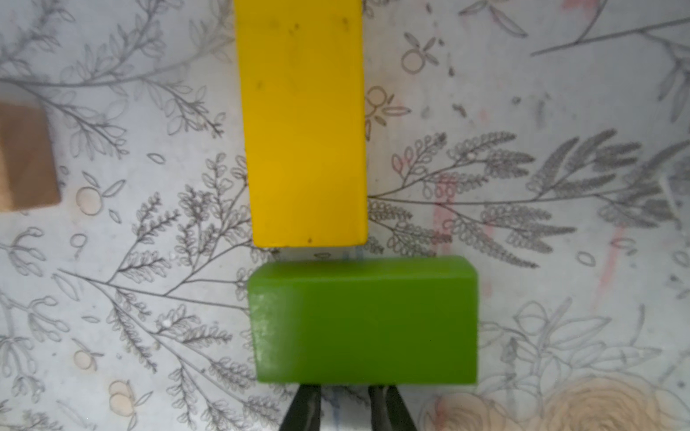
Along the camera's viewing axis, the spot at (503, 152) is 8 cm out.
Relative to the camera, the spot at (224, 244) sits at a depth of 9 cm.
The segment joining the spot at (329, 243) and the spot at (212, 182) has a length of 4 cm.
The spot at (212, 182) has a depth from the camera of 9 cm.
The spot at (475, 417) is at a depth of 10 cm.
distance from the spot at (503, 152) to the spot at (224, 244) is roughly 9 cm
